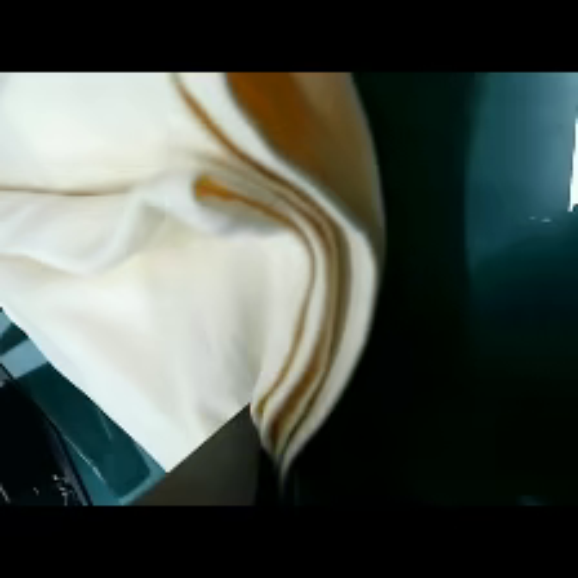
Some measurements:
<question>From the camera, how far is the surface at (169, 486)? [centimetres]</question>
<answer>11 cm</answer>
